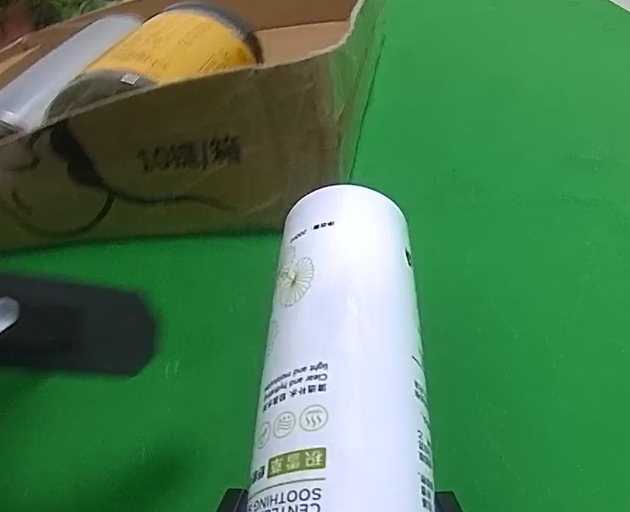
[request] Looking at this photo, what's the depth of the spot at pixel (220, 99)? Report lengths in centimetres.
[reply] Somewhere near 17.8 cm.
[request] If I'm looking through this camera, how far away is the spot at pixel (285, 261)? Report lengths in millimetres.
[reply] Looks like 142 mm.
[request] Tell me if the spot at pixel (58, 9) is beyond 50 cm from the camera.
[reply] yes
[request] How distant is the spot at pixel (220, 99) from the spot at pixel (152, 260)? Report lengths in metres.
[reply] That's roughly 0.086 m.
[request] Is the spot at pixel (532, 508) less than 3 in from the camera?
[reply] no
